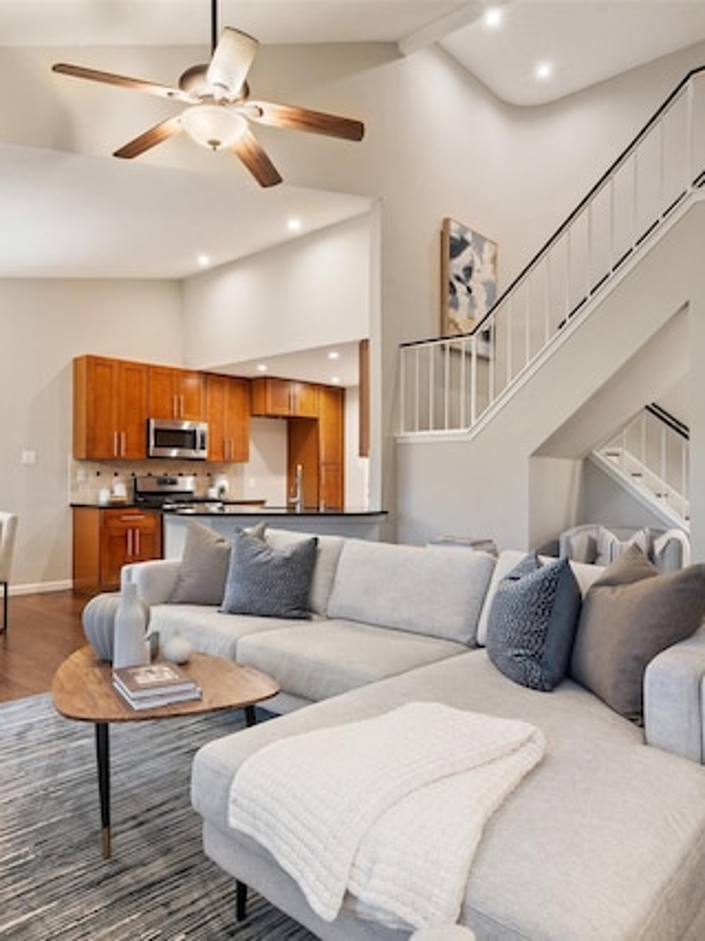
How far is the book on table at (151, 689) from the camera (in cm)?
215.8
